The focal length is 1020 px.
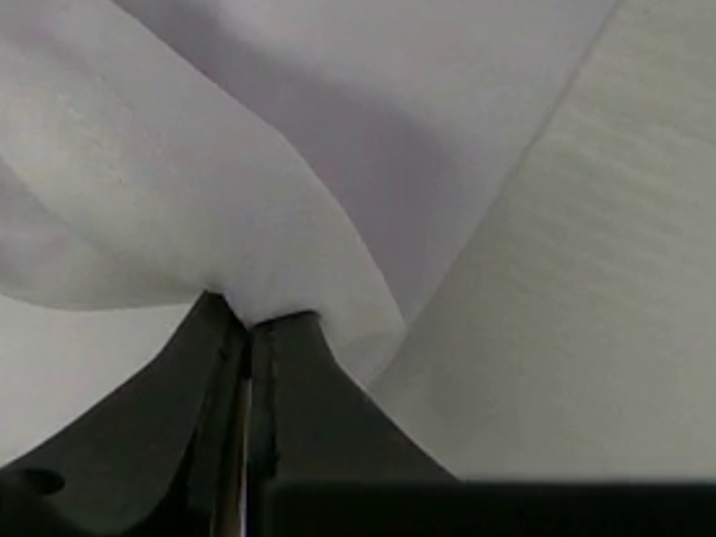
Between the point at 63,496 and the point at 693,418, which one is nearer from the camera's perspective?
the point at 63,496

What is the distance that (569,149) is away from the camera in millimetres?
213

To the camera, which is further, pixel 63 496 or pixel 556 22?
pixel 556 22

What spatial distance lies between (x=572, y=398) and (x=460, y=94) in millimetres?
75

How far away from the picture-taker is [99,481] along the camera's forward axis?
0.243ft

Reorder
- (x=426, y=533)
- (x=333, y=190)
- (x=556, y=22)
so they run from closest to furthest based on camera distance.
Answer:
(x=426, y=533)
(x=556, y=22)
(x=333, y=190)

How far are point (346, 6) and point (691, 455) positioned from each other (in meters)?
0.126

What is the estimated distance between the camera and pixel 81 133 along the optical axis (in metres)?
0.128

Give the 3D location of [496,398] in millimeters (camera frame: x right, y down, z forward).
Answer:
(32, 29, 239)

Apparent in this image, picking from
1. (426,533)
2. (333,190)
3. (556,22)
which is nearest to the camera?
(426,533)

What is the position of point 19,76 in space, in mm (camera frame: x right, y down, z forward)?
(-44, -25, 129)

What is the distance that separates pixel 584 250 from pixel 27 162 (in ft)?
0.424

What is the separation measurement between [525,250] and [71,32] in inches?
4.72

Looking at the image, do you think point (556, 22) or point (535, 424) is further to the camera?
point (535, 424)

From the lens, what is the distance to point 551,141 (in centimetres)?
21.3

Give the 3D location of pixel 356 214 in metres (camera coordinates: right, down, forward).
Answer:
(0.000, -0.012, 0.226)

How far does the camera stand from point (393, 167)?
0.221 m

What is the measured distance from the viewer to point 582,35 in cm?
20.3

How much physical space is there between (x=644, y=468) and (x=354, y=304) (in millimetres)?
127

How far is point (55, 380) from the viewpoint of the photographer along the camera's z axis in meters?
0.258

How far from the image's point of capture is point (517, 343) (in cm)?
23.3

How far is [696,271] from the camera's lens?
0.218m

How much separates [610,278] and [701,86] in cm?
4.5
